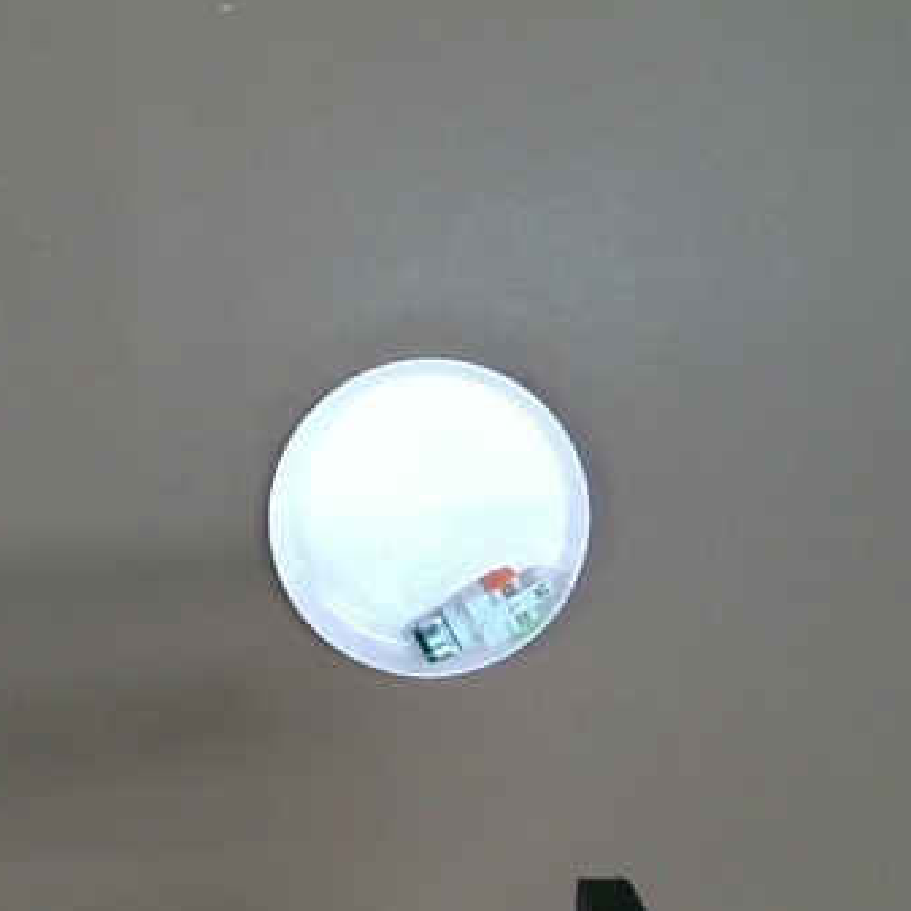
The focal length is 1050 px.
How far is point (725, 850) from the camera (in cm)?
64.0
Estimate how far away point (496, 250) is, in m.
0.597
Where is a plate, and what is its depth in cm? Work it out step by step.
Pixel: (431, 474)
Endpoints: (268, 519), (587, 519)
Apparent size = 587 − 268 = 319 px
Physical size ≈ 18.4 cm
Distance from the camera = focal length × physical size ÷ apparent size = 1050 × 18.4 ÷ 319 = 60.6 cm
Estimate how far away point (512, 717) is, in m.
0.631
